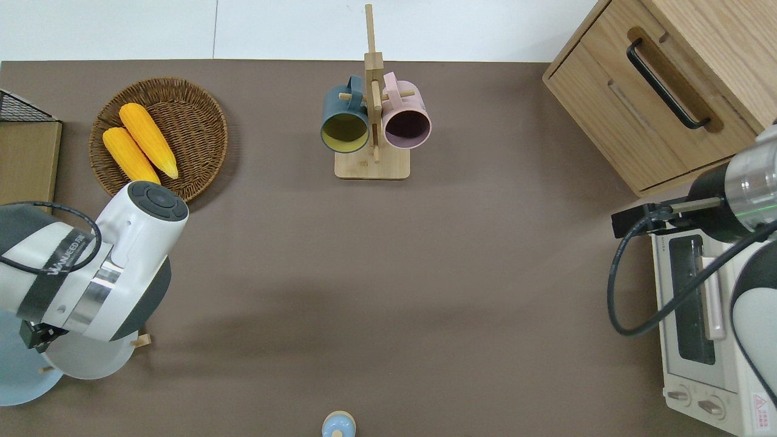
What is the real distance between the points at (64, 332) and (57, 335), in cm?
1.0
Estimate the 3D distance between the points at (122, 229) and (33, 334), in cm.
24.1
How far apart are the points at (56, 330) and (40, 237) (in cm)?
27.3
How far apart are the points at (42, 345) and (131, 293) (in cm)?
31.0
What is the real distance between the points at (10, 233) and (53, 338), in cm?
29.4
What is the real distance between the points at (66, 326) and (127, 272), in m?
0.074
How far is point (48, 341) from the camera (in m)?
0.593
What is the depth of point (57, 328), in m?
0.593
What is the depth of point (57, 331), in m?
0.588
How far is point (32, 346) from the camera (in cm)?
57.4
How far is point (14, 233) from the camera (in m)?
0.386
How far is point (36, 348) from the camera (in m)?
0.601
